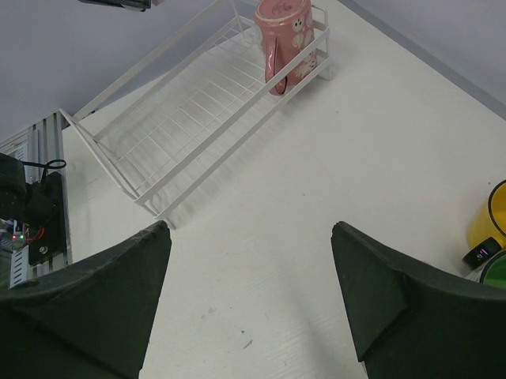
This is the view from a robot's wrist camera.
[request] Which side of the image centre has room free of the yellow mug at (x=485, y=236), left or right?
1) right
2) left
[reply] 2
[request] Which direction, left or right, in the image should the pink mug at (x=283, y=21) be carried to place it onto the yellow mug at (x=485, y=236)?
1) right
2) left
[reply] 1
